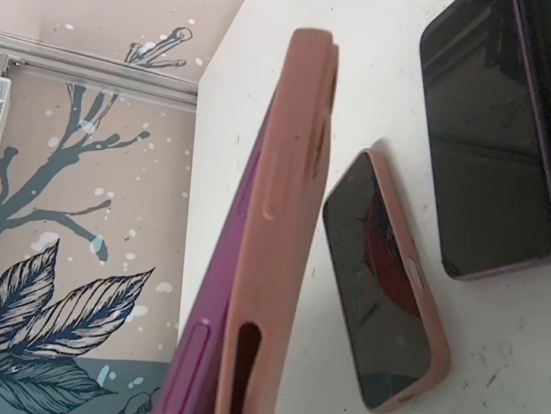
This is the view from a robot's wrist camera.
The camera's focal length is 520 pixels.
1. Suppose the small dark phone seen at (500, 228) is pushed on its left side, camera view. Does it slide toward the purple-edged phone seen at (188, 394)?
No.
2. If a plate must go to the left of both the small dark phone seen at (500, 228) and the purple-edged phone seen at (188, 394) in the image, which one must it go beside, the purple-edged phone seen at (188, 394) or the small dark phone seen at (500, 228)?
The purple-edged phone.
3. If y grows downward from the top of the photo, does the small dark phone seen at (500, 228) have a bigger y than the purple-edged phone seen at (188, 394)?
No.
